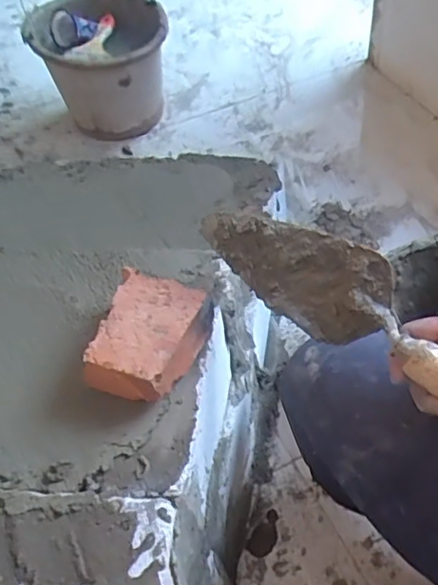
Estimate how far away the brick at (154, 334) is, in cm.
47.1
